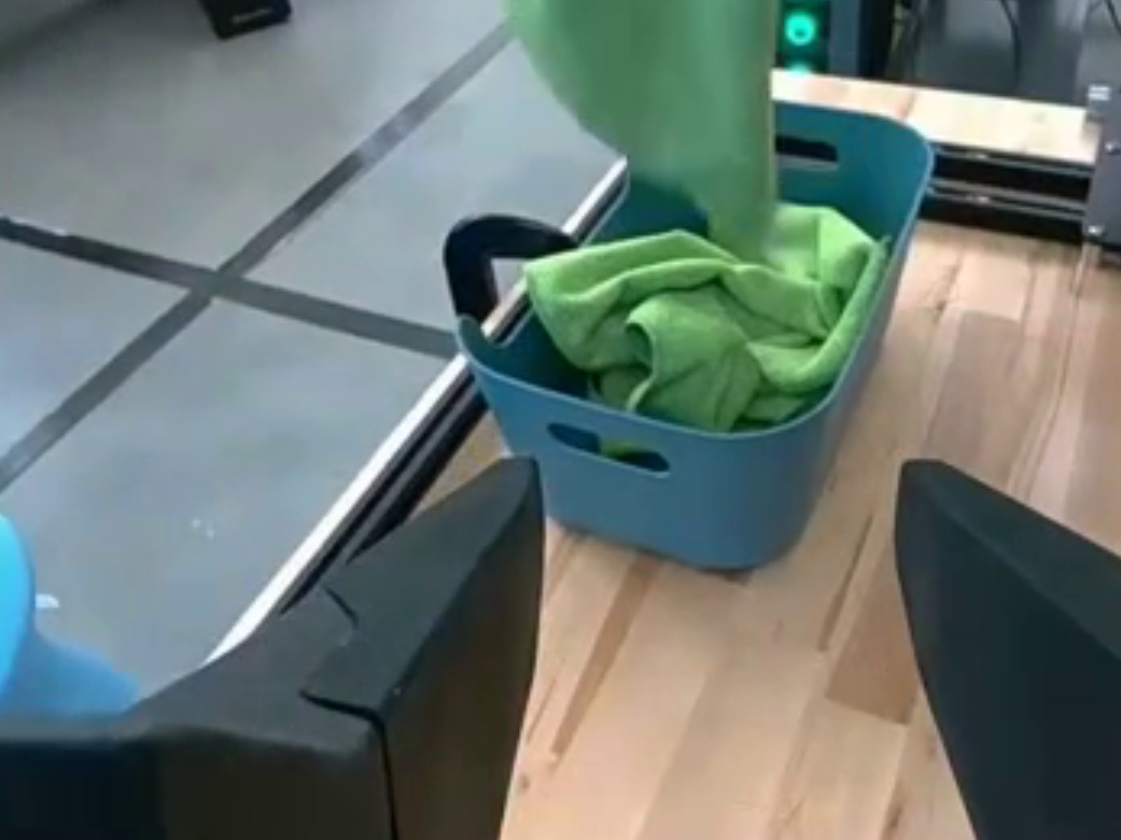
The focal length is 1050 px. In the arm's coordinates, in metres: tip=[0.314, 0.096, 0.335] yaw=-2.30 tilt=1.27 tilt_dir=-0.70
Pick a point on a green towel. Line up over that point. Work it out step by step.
Green towel: at (712, 337)
Going straight down, the gripper lands: below the picture
Offset right in the picture ≈ 0.003 m
Offset up in the picture ≈ 0.347 m
Picture right, in the arm's axes = (cos(yaw), sin(yaw)) = (cos(-2.30), sin(-2.30)) = (-0.666, -0.746)
Picture up, in the arm's axes = (-sin(yaw), cos(yaw)) = (0.746, -0.666)
Move = offset right × picture right + offset up × picture up = 0.003 × (-0.666, -0.746) + 0.347 × (0.746, -0.666) = (0.257, -0.233) m
New position = tip + move = (0.314, 0.096) + (0.257, -0.233) = (0.571, -0.137) m
Length of the move = √(0.257² + (-0.233)²) = 0.347 m
Lined up to begin with (within 0.02 m)? 0.347 ≥ 0.02, so no
